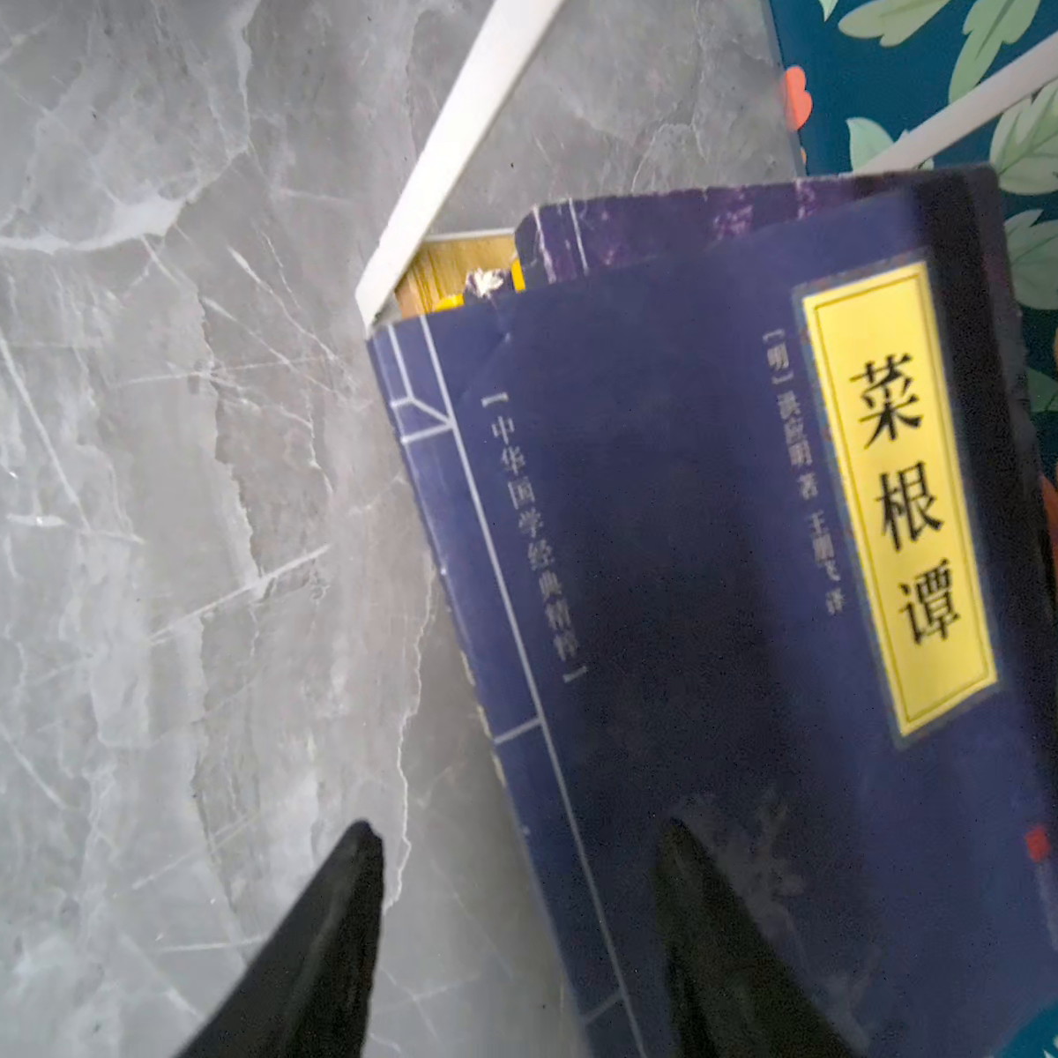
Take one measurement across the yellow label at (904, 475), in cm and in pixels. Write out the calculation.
Real size: about 9.1 cm
Edge pixels: (863, 280), (954, 707)
Size in the image = sqrt((954 - 863)^2 + (707 - 280)^2) = 437 px
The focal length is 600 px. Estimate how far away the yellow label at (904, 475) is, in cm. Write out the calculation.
Depth = focal length * real size / size in the image = 600 * 9.1 / 437 = 12.5 cm
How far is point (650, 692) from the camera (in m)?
0.108
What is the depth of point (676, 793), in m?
0.110
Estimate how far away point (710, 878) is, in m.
0.085
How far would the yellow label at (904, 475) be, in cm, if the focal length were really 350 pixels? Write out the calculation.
Depth = focal length * real size / size in the image = 350 * 9.1 / 437 = 7.3 cm
